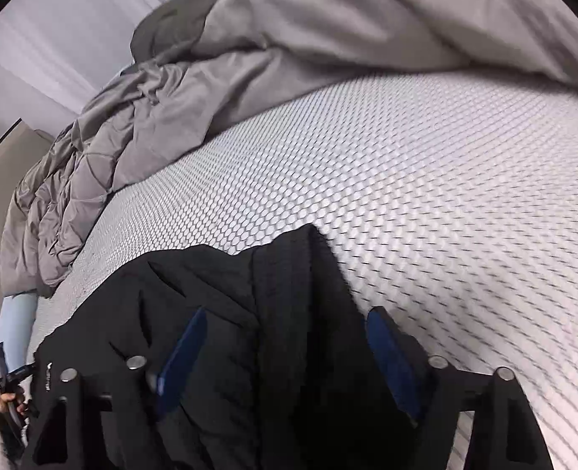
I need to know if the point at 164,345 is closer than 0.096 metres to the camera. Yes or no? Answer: Yes.
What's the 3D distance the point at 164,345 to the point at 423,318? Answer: 0.142 metres.
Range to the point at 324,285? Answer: 0.167 metres.
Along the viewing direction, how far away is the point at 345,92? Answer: 0.291 metres.
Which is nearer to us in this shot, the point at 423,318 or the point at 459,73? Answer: The point at 423,318.
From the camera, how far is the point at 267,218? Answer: 0.250 metres.
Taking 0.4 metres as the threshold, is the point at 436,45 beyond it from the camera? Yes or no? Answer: No.
